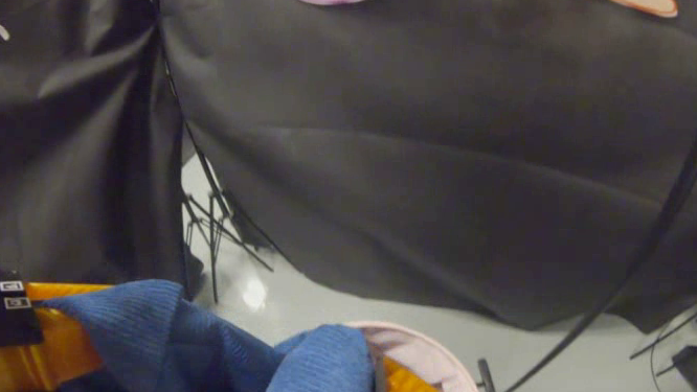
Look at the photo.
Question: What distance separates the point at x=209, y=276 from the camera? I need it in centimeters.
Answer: The point at x=209, y=276 sits 112.8 cm from the camera.

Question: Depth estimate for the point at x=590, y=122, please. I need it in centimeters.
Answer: The camera is separated from the point at x=590, y=122 by 43.3 cm.

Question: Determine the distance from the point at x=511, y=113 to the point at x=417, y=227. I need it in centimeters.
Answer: A string stretched from the point at x=511, y=113 to the point at x=417, y=227 would measure 35.6 cm.

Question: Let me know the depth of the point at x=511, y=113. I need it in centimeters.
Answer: The range from the camera to the point at x=511, y=113 is 49.6 cm.

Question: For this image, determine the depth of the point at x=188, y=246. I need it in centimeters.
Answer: The range from the camera to the point at x=188, y=246 is 102.8 cm.

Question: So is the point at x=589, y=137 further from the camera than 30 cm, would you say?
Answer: Yes.

